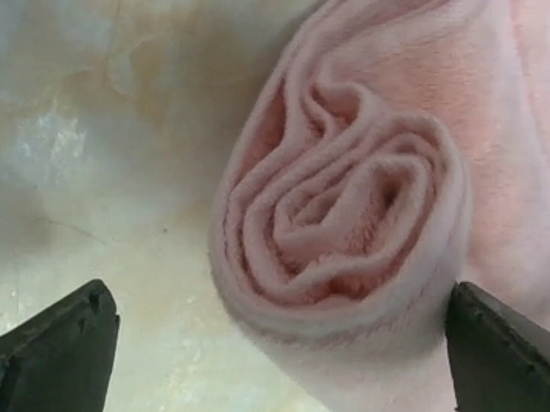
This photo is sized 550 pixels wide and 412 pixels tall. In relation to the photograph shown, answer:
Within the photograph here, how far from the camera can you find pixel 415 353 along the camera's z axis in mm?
154

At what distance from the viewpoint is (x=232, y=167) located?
15.6 cm

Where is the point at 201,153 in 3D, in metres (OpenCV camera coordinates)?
(-0.019, -0.013, 0.169)

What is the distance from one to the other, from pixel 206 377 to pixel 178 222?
67mm

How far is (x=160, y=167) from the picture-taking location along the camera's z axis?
0.164 meters

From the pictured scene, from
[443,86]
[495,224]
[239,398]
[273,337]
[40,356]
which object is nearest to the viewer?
[40,356]

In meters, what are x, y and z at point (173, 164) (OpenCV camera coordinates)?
(-0.025, -0.010, 0.166)

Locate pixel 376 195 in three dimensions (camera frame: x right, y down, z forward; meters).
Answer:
(0.022, -0.002, 0.145)

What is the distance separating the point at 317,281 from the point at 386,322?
1.7 cm

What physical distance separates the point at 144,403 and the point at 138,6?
12.6cm

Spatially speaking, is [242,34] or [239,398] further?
[239,398]

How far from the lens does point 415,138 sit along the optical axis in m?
0.148

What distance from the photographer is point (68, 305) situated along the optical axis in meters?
0.125

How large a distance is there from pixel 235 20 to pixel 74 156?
1.90 inches

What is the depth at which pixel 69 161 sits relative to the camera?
5.89 inches

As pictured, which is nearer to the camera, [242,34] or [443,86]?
[242,34]

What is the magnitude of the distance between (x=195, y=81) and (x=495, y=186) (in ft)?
0.341

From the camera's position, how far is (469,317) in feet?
0.421

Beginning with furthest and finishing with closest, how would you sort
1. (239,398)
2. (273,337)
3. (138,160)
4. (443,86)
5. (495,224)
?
1. (239,398)
2. (495,224)
3. (443,86)
4. (138,160)
5. (273,337)

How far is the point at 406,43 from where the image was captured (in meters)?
0.170

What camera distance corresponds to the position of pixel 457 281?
0.152m

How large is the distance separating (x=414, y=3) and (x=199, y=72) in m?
0.060

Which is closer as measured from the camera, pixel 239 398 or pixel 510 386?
pixel 510 386
